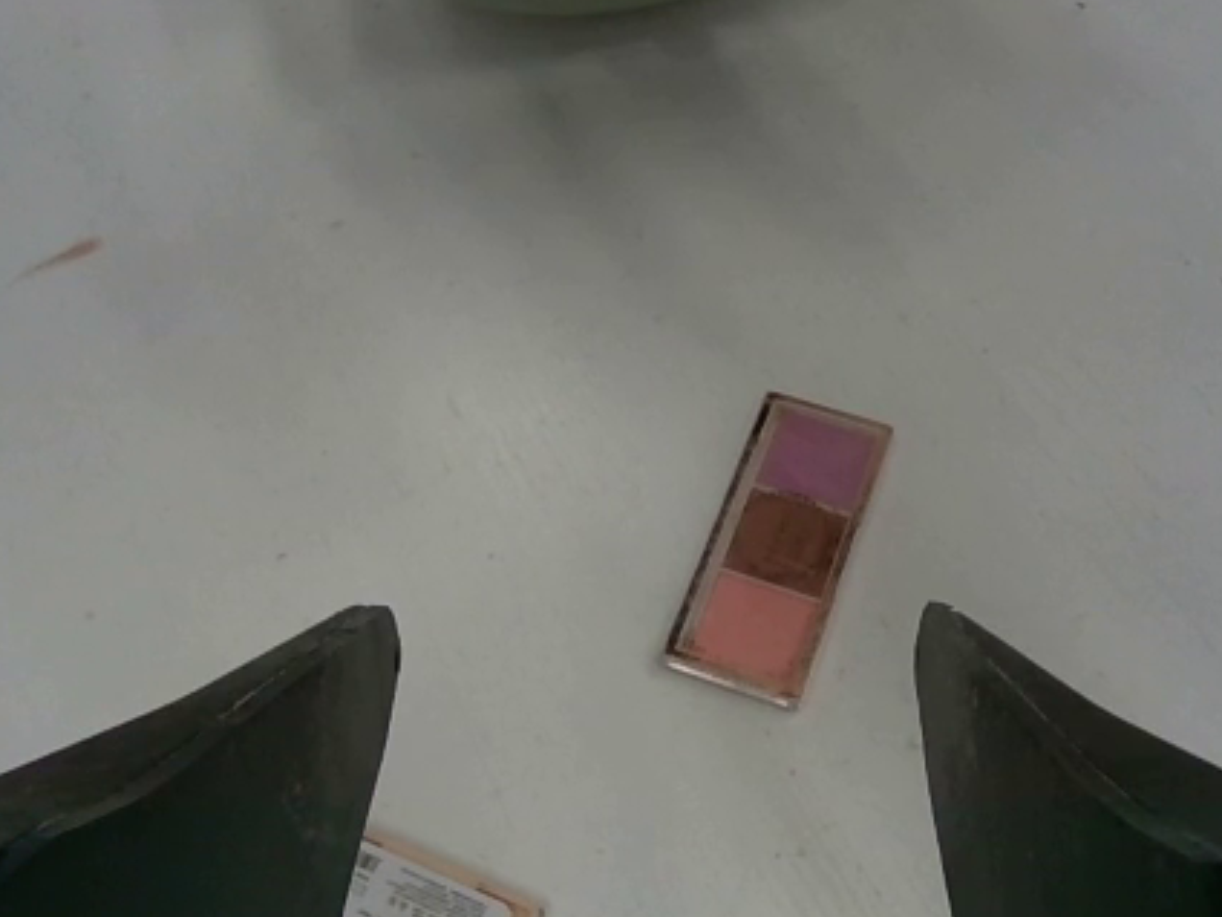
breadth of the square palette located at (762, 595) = 0.044 meters.
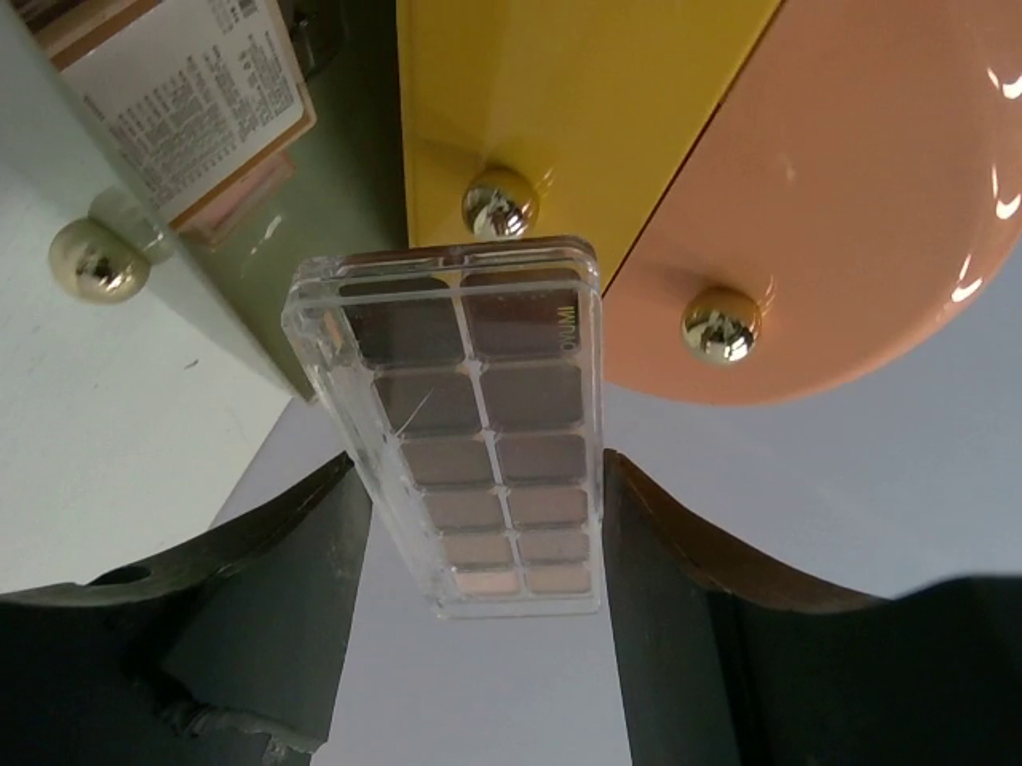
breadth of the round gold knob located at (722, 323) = 0.021 meters.
